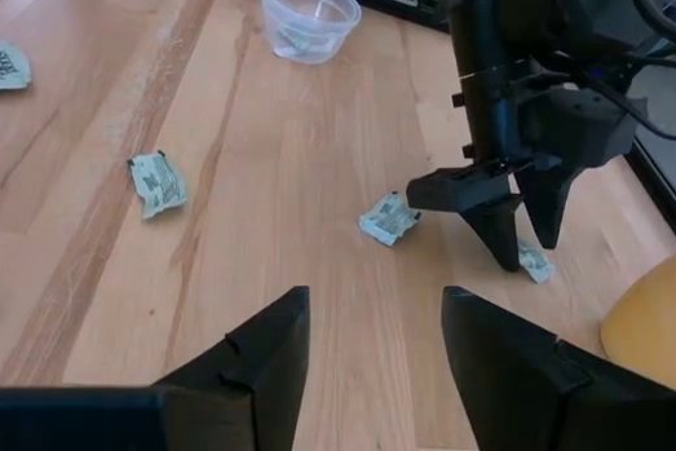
Which way must you shift to be aligned with the orange cup: left or right? Right.
Per the end effector's camera, does it need to go up or down to point at the orange cup? Down.
